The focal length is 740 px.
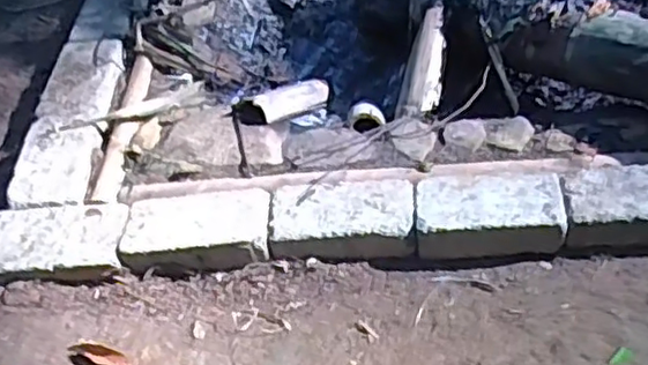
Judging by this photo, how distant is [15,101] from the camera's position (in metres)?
1.468

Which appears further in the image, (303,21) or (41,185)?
(303,21)

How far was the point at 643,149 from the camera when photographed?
1.085 m

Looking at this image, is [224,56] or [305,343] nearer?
[305,343]

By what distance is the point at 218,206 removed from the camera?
110.4cm

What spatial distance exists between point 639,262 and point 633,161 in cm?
15.9

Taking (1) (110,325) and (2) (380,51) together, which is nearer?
(1) (110,325)

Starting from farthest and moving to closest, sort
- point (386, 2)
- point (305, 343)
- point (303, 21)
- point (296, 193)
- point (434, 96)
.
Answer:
point (303, 21) > point (386, 2) > point (434, 96) > point (296, 193) > point (305, 343)

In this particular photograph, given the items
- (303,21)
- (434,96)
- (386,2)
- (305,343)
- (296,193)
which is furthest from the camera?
(303,21)

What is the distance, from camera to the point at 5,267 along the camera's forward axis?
1.083 metres

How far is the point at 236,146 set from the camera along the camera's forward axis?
3.946 feet

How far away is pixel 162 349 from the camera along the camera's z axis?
102.1cm

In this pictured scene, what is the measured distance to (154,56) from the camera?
140.7cm

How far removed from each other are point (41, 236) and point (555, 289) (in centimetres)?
73.3

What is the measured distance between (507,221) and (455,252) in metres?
0.086

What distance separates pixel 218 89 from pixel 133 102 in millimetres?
146

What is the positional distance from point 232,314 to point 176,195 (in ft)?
0.729

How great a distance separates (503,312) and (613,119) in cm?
38.1

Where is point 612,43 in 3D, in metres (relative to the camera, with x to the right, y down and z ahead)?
(0.442, -0.213, 1.116)

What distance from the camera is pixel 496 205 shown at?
102.5 cm

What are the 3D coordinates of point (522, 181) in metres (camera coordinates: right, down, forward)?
(0.286, -0.001, 1.051)

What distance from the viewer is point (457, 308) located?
1.001 meters

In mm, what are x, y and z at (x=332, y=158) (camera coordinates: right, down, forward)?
(14, -36, 1165)
